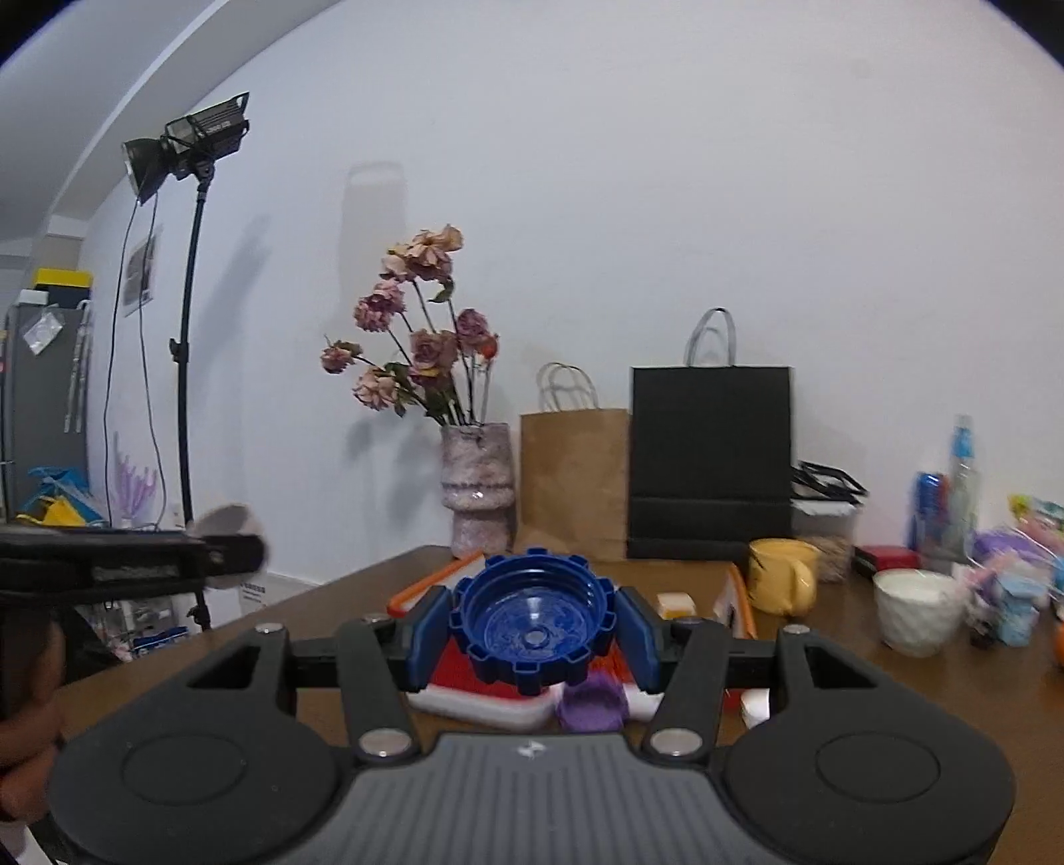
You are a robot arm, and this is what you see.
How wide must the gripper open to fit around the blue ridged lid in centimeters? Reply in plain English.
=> Roughly 4.5 cm.
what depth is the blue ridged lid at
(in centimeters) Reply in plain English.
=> Roughly 13.8 cm.
